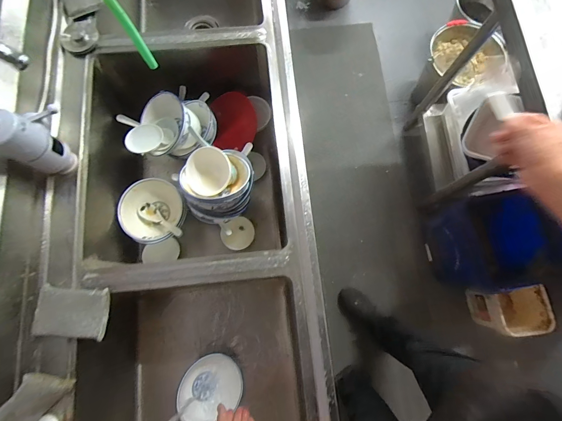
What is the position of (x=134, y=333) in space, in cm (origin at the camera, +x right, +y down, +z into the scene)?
(-34.4, 29.1, 67.2)

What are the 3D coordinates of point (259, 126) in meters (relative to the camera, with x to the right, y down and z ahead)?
(-0.061, -0.241, 0.821)

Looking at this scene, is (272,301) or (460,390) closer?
(460,390)

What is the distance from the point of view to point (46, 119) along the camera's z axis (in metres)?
0.539

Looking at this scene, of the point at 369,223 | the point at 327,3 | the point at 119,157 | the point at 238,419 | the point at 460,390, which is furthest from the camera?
the point at 327,3

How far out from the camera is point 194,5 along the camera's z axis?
40.56 inches

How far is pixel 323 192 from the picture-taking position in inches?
53.30

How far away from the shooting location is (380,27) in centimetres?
165.5

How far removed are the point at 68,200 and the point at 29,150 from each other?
12.9cm

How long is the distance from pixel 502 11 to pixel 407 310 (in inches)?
41.90

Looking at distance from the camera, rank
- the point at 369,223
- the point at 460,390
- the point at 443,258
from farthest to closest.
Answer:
the point at 369,223
the point at 443,258
the point at 460,390

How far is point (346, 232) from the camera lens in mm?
1340

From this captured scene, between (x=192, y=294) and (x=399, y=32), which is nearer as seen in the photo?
(x=192, y=294)

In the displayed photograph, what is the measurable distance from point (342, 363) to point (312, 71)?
138.0 cm

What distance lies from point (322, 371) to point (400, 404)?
2.917 feet

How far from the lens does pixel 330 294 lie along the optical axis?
4.071 ft

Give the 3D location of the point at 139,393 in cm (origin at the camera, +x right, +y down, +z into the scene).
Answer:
(-33.5, 43.4, 67.5)

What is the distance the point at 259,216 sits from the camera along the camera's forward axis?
79.1cm

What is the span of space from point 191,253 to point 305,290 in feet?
1.419

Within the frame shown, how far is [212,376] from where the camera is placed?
70.2cm

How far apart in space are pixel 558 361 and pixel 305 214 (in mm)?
1649

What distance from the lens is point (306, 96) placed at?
1444 millimetres

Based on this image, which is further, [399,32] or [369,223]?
[399,32]
